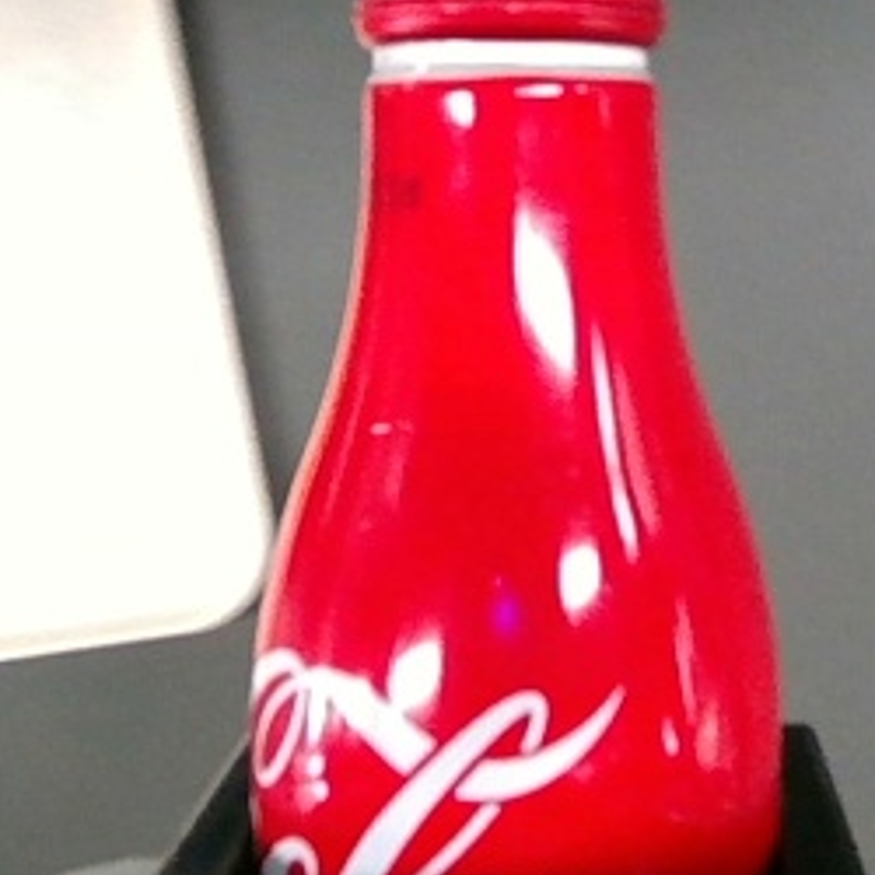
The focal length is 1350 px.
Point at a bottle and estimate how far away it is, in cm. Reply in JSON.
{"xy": [519, 666], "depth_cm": 10.6}
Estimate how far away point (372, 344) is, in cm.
11.4
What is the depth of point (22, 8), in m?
0.44
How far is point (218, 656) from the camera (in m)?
0.47
